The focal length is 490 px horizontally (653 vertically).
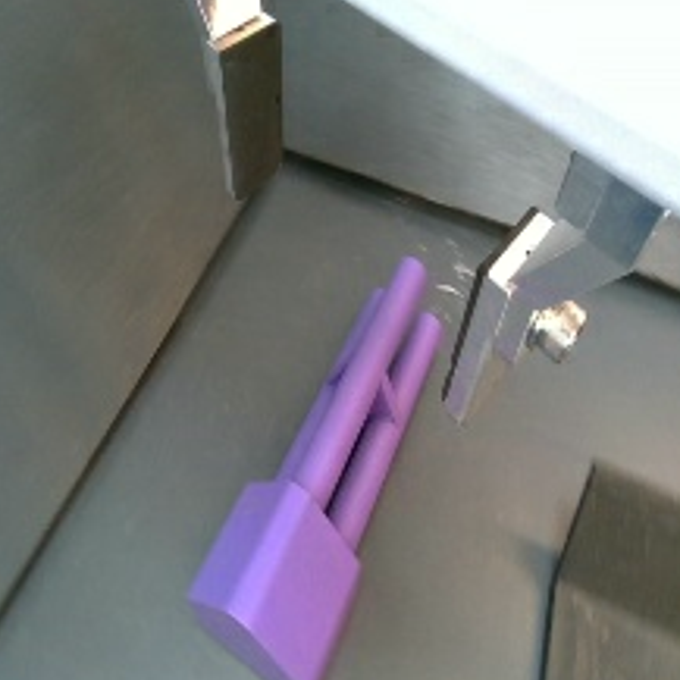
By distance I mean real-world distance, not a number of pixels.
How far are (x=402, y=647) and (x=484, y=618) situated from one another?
35 mm

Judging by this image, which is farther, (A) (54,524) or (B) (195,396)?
(B) (195,396)

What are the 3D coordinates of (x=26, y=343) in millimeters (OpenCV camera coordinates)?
(-137, 1, 207)

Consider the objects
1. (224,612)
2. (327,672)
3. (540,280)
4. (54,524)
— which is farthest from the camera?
(54,524)

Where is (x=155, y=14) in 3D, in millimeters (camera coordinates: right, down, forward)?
(-103, -136, 271)

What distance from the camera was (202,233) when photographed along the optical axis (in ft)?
0.913

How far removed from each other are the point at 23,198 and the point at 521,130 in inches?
10.30

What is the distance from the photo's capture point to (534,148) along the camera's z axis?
0.951 feet

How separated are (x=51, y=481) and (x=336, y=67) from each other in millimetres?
241

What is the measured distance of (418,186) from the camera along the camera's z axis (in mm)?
307

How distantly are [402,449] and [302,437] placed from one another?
51mm

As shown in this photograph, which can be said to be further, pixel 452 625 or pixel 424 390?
pixel 424 390

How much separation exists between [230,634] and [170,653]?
0.040 meters

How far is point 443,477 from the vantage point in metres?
0.231

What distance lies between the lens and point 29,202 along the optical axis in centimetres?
21.4

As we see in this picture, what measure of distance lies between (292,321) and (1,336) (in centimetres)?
13.8

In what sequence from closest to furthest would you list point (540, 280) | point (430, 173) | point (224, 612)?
point (540, 280) → point (224, 612) → point (430, 173)

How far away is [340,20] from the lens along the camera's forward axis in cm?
31.3

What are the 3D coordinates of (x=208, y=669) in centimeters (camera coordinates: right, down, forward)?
(-5.2, 9.9, 18.9)

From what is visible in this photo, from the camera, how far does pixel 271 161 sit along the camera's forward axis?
15.9cm

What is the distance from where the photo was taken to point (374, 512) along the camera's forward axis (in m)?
0.222

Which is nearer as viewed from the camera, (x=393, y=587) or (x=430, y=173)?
(x=393, y=587)

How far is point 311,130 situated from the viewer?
1.057 feet
